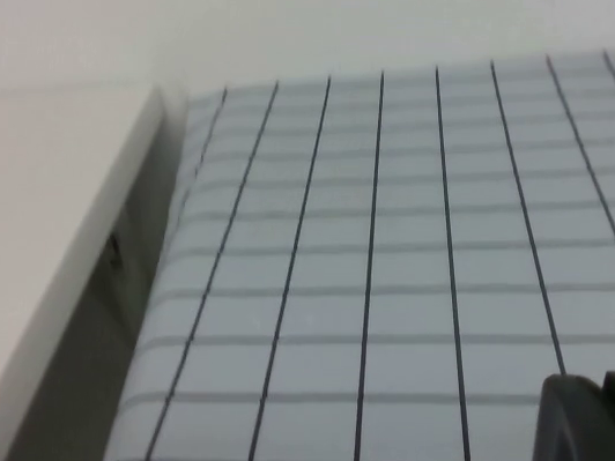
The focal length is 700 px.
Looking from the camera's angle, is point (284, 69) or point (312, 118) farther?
point (284, 69)

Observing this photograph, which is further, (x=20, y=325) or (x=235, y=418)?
(x=20, y=325)

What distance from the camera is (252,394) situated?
1.210 feet

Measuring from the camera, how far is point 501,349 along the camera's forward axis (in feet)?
1.221

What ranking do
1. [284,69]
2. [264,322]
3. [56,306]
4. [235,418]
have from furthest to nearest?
[284,69], [56,306], [264,322], [235,418]

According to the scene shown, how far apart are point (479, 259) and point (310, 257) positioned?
10.8cm

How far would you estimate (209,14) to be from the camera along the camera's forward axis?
0.672 m

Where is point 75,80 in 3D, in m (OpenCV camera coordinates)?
(-0.234, -0.152, 0.726)

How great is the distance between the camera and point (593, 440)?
0.088 meters

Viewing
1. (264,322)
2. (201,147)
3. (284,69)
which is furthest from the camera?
(284,69)

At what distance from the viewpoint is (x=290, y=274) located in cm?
44.9

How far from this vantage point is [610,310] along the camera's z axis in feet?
1.264

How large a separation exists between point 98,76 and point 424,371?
1.647 ft

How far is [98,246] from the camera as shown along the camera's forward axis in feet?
1.791

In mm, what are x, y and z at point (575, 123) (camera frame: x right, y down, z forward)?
(213, -86, 560)

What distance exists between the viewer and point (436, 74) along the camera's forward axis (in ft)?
2.196

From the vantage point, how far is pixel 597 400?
0.098m

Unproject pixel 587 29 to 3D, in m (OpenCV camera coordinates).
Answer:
(0.258, -0.185, 0.651)

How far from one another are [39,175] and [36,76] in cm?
17.9

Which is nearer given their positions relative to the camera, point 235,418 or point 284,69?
point 235,418

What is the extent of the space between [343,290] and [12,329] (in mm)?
203

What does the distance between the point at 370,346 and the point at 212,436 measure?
0.098 metres

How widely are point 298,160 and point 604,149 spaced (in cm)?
23.2
